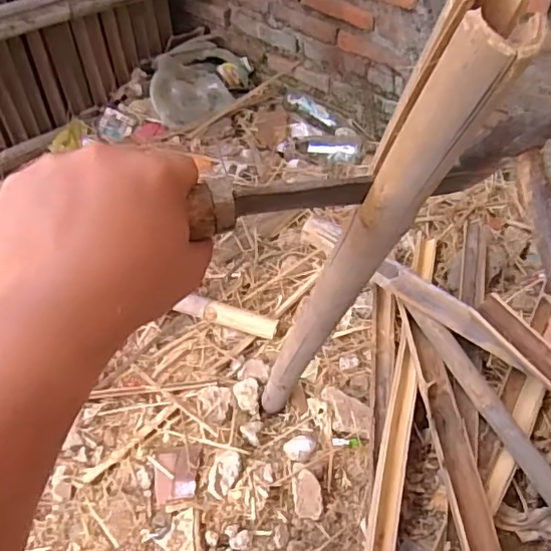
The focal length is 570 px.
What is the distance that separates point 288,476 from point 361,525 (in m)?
0.135

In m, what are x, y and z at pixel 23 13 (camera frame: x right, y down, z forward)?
(-0.553, -0.581, 1.396)

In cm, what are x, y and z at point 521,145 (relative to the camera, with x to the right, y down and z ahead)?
(15.4, -8.1, 34.3)

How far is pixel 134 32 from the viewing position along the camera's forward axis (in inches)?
67.53

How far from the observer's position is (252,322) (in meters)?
1.065

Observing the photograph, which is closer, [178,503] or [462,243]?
[178,503]

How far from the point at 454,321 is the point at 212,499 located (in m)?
0.489

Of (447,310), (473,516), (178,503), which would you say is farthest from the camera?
(447,310)

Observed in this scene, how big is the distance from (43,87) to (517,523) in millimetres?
1480

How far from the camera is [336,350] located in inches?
40.74

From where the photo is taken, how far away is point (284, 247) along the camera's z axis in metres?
1.234

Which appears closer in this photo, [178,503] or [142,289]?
[142,289]

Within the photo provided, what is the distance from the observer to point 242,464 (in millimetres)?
886

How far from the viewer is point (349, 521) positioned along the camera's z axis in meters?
0.847

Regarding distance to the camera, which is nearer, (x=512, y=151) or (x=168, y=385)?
(x=512, y=151)

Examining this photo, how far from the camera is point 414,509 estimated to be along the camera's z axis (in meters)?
0.834

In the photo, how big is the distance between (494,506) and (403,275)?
1.320 ft

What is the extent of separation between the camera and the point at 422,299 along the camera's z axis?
3.168 feet

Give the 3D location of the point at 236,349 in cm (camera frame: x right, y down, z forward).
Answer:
(-6.8, 13.9, 105.2)

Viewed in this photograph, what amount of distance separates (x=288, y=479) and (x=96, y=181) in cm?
69.4

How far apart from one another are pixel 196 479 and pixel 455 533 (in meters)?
0.396

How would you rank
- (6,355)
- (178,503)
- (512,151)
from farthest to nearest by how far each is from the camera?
1. (178,503)
2. (512,151)
3. (6,355)

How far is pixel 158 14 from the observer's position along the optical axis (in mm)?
1757
